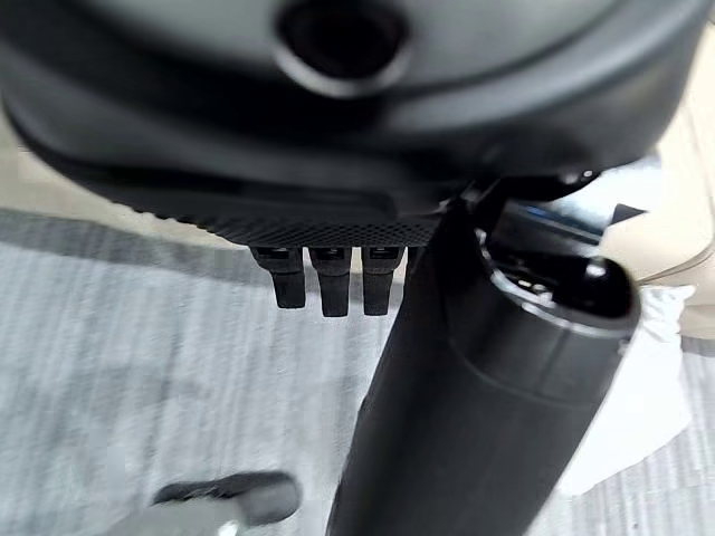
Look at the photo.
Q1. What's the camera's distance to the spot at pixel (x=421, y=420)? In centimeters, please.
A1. 6.9

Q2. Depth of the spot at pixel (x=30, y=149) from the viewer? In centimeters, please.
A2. 6.1

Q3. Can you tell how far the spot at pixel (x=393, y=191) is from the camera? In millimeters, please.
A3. 62

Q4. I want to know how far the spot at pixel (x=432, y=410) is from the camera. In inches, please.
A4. 2.6

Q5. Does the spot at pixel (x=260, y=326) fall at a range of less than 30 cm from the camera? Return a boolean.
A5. false

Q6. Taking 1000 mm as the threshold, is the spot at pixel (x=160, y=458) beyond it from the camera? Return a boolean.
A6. false

